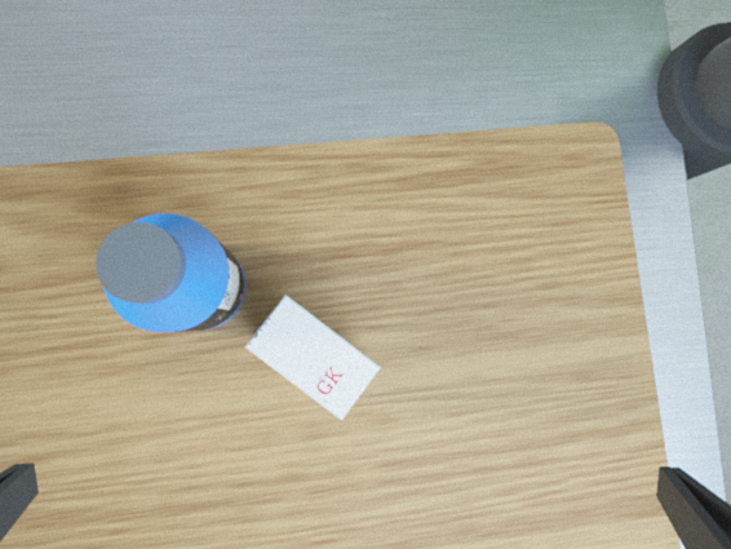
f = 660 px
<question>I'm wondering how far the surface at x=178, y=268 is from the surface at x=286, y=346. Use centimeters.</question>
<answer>8.2</answer>
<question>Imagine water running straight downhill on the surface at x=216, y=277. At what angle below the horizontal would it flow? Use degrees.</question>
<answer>67</answer>
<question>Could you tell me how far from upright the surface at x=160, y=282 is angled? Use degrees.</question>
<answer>90</answer>
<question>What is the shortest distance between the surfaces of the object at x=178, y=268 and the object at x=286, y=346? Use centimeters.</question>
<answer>2.1</answer>
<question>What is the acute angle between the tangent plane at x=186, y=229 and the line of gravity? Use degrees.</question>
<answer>23</answer>
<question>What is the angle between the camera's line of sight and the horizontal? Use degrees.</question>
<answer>83</answer>
